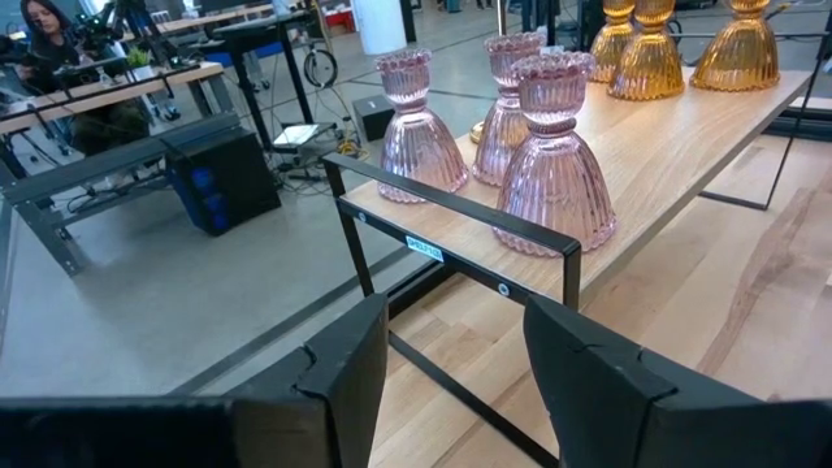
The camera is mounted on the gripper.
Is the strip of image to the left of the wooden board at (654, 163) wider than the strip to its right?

yes

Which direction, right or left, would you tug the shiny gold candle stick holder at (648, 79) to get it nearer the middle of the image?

left

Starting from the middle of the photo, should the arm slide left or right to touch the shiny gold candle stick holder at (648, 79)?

right

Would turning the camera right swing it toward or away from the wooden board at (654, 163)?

toward

